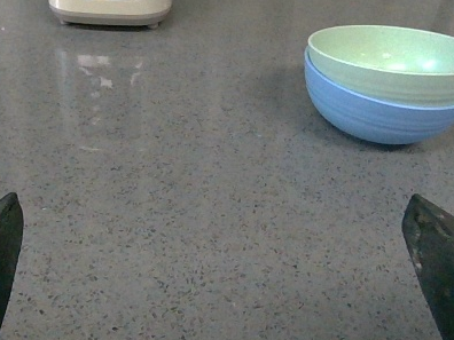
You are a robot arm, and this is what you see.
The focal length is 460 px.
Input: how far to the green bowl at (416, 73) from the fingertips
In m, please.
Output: 0.27m
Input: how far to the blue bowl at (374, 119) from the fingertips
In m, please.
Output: 0.28m
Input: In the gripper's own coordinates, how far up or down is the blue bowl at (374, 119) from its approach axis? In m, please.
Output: 0.11m down
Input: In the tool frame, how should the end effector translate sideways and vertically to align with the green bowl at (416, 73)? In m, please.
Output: 0.16m right / 0.06m down
